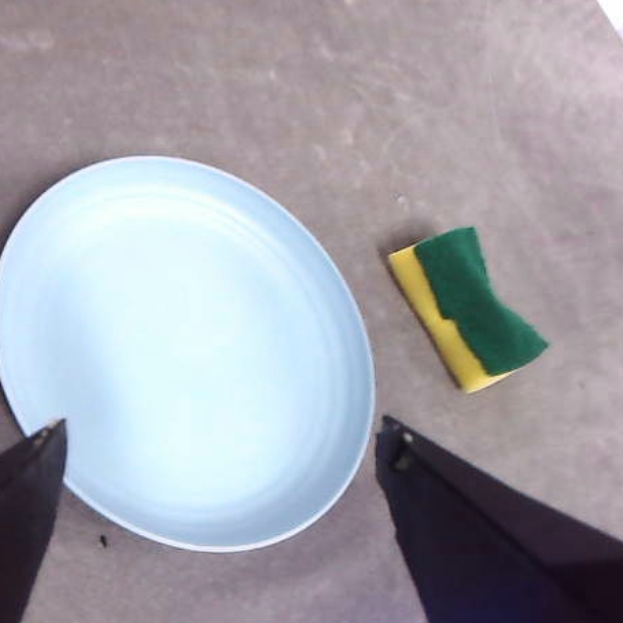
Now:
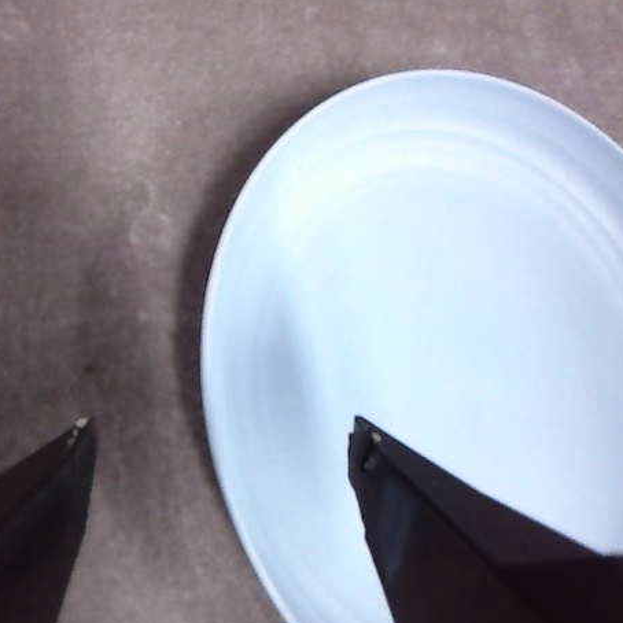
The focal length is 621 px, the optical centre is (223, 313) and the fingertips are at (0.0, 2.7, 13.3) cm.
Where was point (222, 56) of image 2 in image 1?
[5, 151]
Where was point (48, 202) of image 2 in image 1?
out of view
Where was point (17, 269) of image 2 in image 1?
out of view
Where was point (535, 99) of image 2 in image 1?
[225, 177]
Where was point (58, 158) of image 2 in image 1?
out of view
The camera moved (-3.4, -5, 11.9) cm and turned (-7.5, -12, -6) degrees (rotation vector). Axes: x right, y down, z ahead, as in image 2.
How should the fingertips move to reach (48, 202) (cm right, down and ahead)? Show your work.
Match in image 1: out of view, so can't triangulate
Estimated depth ≈ 18.8 cm
Right of the camera = (x − centre x) × depth / focal length = (48 − 223) × 18.8 / 621 = -5.3 cm
Down from the camera = (y − centre y) × depth / focal length = (202 − 313) × 18.8 / 621 = -3.4 cm
Offset = (right, down, depth) − fingertips = (-5.3, -3.4, 18.8) − (0.0, 2.7, 13.3) = (-5.3, -6.1, 5.5) cm
Between the fingers? no
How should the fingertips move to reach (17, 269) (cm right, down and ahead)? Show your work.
Match in image 1: out of view, so can't triangulate
Estimated depth ≈ 18.0 cm
Right of the camera = (x − centre x) × depth / focal length = (17 − 223) × 18.0 / 621 = -6.0 cm
Down from the camera = (y − centre y) × depth / focal length = (269 − 313) × 18.0 / 621 = -1.3 cm
Offset = (right, down, depth) − fingertips = (-6.0, -1.3, 18.0) − (0.0, 2.7, 13.3) = (-6.0, -4.0, 4.7) cm
Between the fingers? no
